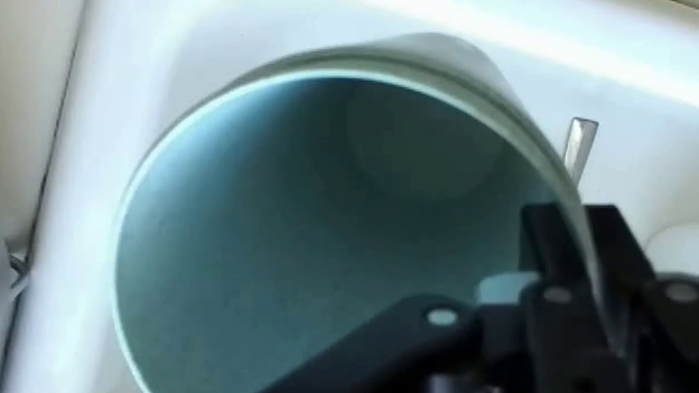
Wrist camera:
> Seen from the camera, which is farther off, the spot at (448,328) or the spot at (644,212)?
The farther one is the spot at (644,212).
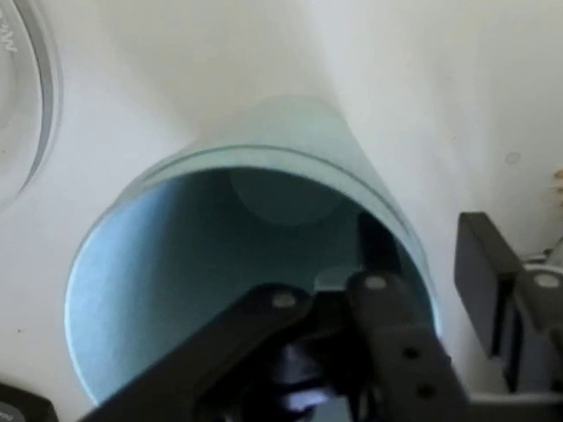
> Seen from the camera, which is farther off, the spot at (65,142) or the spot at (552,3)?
The farther one is the spot at (65,142).
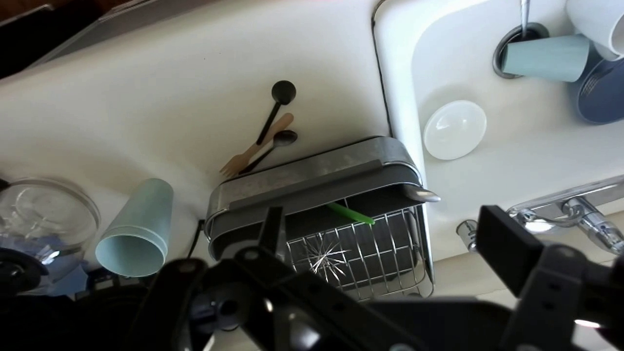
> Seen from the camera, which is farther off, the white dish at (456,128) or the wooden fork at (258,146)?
The farther one is the white dish.
